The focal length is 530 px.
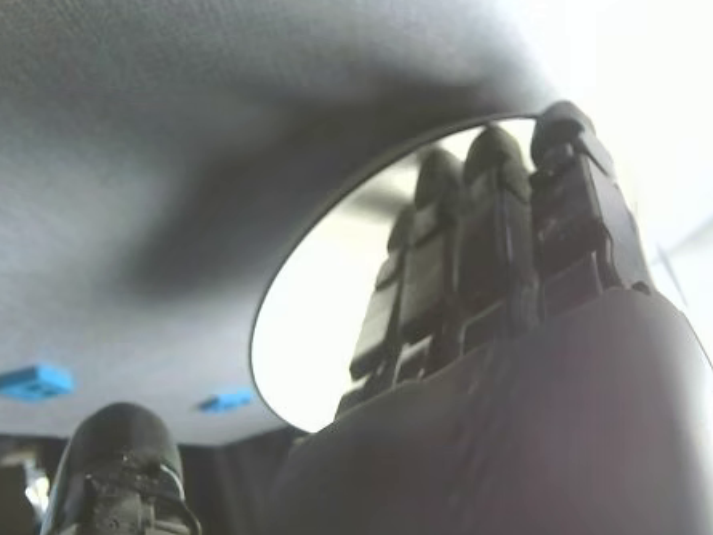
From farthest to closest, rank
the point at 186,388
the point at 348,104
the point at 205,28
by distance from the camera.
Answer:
1. the point at 186,388
2. the point at 348,104
3. the point at 205,28

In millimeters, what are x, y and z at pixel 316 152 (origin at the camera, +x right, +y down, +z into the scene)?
(-13, -38, 175)

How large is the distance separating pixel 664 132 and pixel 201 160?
0.22m

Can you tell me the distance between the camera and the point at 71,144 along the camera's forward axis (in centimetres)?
13.8

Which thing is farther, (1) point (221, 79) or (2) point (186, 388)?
(2) point (186, 388)

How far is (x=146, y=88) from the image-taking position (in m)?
0.13

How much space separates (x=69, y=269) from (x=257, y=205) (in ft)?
0.24

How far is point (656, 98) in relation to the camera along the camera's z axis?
0.723 feet

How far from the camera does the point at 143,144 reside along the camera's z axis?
14.6 cm

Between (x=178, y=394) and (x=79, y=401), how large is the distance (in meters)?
0.09

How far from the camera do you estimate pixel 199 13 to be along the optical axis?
4.48 inches

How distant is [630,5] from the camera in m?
0.16

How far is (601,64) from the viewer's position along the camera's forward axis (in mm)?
182

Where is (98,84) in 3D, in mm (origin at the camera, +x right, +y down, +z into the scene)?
(-58, -41, 122)

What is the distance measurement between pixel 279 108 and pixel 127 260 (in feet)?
0.31

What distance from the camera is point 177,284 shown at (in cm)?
23.8

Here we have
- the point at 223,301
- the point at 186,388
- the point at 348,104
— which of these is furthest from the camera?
the point at 186,388

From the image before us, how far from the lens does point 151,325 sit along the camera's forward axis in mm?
274

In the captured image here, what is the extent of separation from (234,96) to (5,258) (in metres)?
0.10

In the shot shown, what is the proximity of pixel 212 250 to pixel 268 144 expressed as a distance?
2.74 inches

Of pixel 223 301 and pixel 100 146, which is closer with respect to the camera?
pixel 100 146

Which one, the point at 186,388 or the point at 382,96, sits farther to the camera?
the point at 186,388

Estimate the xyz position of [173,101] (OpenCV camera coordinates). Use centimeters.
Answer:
(-4.5, -4.1, 13.5)
